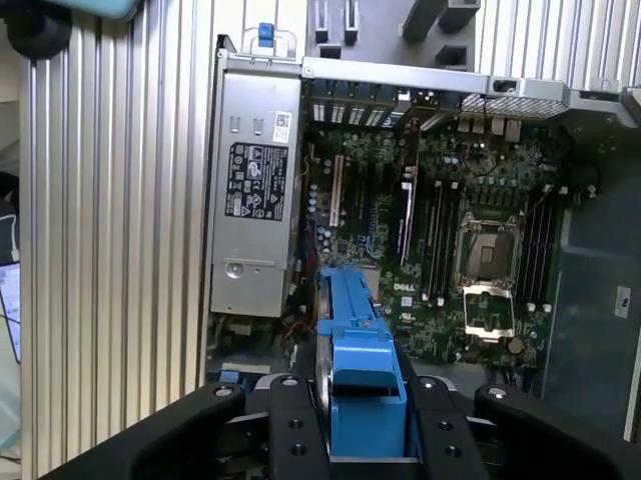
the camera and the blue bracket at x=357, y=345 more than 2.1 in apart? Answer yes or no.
Yes.
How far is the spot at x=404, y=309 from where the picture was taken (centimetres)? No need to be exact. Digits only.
50
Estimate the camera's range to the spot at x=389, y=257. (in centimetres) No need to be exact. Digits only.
49
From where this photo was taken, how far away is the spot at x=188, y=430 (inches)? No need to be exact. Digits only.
4
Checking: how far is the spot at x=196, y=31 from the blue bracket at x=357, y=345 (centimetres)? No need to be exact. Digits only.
50
